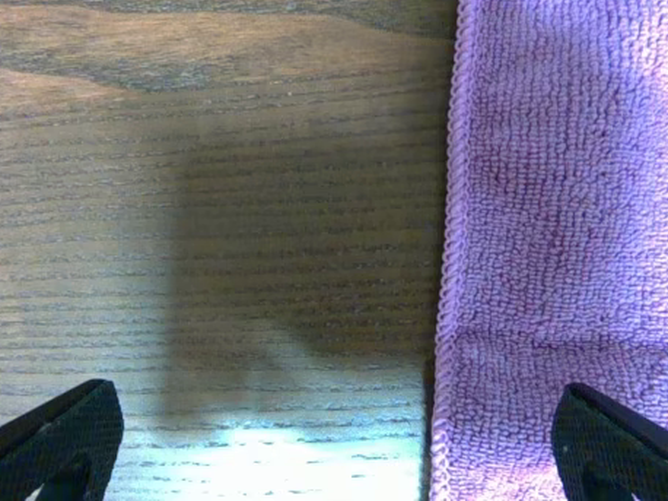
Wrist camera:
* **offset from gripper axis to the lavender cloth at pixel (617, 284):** right by 3 inches, up by 0 inches
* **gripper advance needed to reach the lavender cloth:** 1 inch
